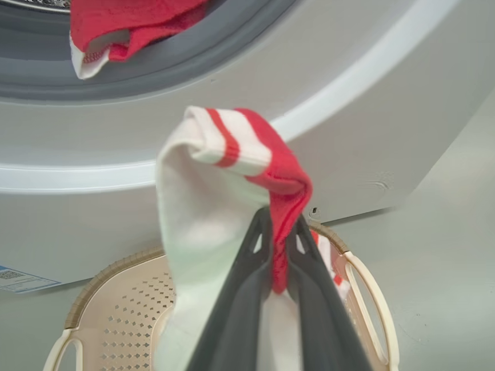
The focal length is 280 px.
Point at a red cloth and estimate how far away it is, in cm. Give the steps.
Position in the image: (145, 2)
Edges: (71, 15), (204, 15)
Span in pixels = 204 − 71 = 133 px
Actual span ≈ 7.3 cm
Distance = focal length × actual span / span in pixels = 280 × 7.3 / 133 = 15.4 cm
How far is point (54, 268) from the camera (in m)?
0.307
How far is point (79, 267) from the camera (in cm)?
32.1
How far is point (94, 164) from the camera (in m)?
0.230
